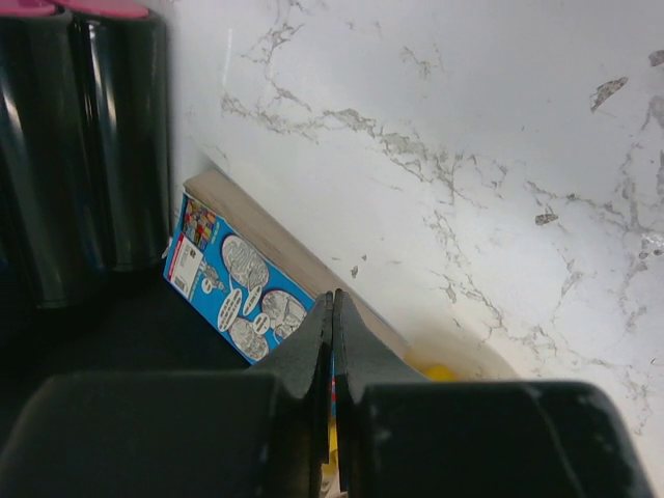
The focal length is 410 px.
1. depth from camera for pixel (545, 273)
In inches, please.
That's 8.6 inches.
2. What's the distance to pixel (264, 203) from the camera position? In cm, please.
Somewhere near 30.2 centimetres.
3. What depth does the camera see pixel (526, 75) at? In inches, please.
Close to 7.2 inches.
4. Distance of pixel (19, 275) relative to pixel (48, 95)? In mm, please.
Close to 122 millimetres.
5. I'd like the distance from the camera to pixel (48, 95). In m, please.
0.226 metres, roughly.
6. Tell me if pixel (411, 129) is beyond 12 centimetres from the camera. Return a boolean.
True
